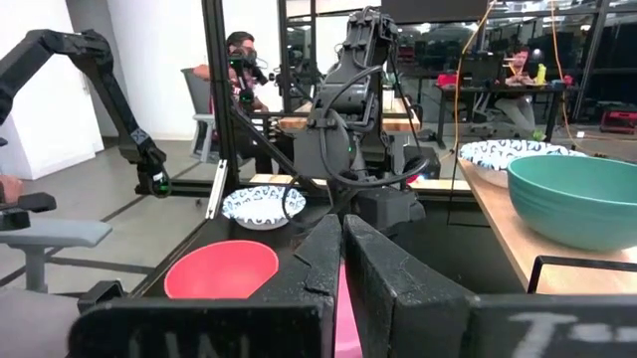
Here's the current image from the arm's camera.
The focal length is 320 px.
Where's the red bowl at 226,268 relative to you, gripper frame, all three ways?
Left: 15.3 cm, down: 25.9 cm, forward: 32.9 cm.
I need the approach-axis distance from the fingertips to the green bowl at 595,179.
About 25.5 cm.
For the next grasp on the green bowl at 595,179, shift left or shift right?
Right.
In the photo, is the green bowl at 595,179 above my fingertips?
Yes.
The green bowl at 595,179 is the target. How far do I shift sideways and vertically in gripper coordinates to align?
Right: 31.7 cm, down: 7.9 cm.
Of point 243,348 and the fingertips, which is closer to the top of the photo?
The fingertips.
